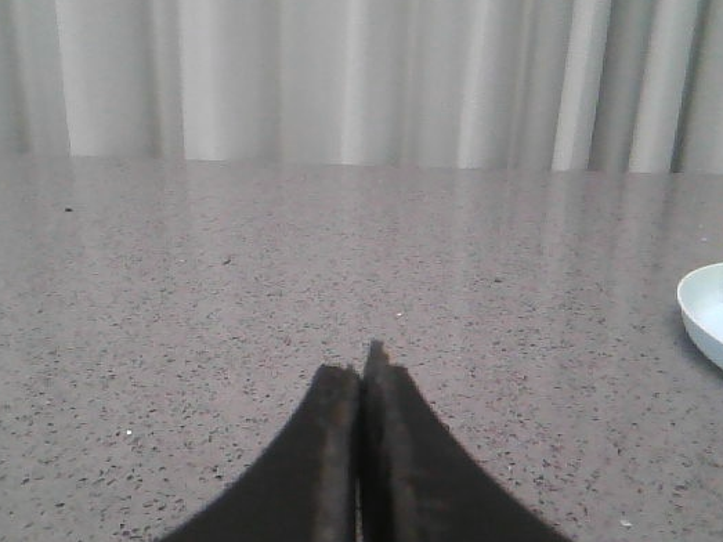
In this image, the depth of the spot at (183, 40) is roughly 727 mm.
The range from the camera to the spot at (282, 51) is 736 mm.
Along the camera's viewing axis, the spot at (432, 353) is 347 mm out.
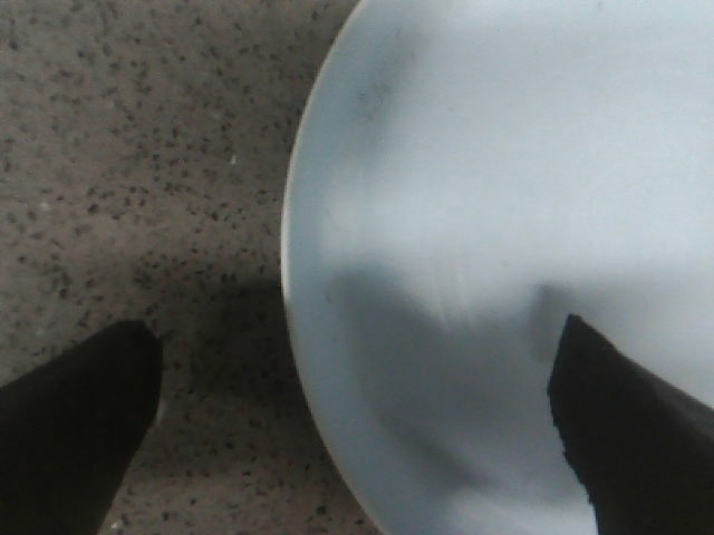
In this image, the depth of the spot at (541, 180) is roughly 134 mm.
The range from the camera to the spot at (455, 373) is 133 mm.
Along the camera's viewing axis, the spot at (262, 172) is 134 mm out.
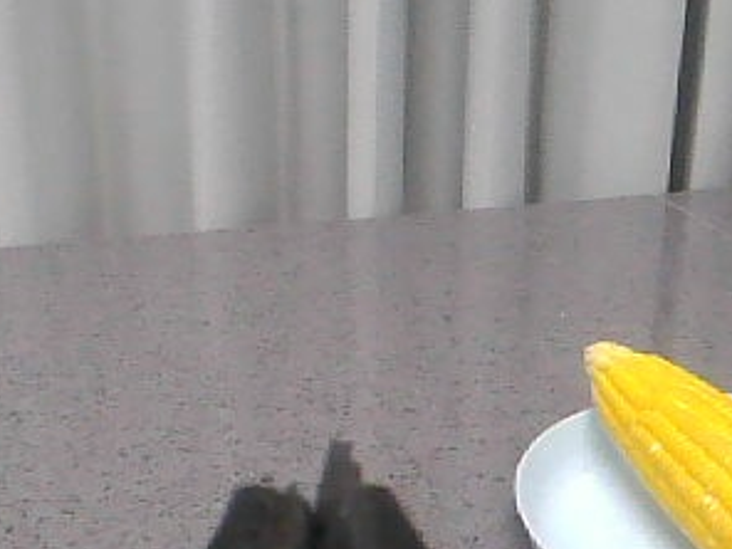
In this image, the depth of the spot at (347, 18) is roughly 814 mm.
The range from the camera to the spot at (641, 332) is 658 mm.
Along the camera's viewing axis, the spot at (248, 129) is 820 mm out.
